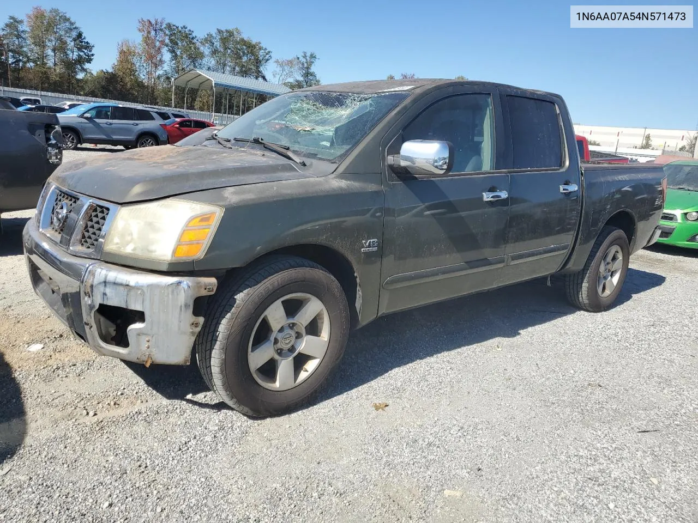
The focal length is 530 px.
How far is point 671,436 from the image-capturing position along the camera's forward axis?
2928mm

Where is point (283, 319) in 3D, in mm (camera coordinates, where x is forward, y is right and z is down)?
(2688, -329, 293)

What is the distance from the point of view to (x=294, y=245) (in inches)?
108

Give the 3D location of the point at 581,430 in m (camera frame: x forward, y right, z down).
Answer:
(2.91, 1.27, 0.93)

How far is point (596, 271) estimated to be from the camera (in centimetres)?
477

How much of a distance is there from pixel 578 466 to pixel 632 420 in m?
0.71

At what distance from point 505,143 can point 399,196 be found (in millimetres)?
1170

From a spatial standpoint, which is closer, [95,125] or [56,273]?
[56,273]

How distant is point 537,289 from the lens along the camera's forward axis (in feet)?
18.8

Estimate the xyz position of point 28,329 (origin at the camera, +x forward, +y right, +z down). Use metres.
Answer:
(3.54, -2.14, 0.46)

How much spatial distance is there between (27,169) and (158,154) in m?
2.82

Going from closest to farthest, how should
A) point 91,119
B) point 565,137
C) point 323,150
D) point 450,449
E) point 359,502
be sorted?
point 359,502 → point 450,449 → point 323,150 → point 565,137 → point 91,119

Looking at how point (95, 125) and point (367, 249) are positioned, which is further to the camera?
point (95, 125)

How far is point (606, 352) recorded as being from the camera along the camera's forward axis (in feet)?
13.3

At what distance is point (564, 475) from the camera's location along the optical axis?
250cm

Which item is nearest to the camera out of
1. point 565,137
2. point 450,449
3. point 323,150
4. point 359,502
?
point 359,502

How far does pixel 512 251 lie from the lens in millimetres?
3820

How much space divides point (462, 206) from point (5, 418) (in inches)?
108

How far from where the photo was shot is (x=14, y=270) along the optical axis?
476cm

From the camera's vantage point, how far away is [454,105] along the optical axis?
11.5 ft

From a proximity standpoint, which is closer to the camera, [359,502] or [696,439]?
[359,502]

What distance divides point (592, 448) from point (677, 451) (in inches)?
18.3

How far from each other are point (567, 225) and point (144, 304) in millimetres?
3285
